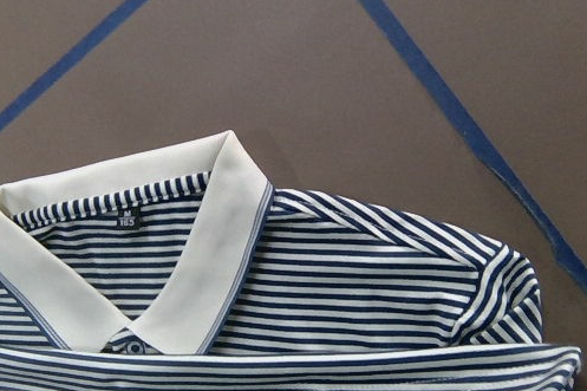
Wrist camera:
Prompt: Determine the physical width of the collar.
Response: 116 millimetres

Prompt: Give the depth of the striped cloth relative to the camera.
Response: 274 millimetres

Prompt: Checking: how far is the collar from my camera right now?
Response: 311 millimetres

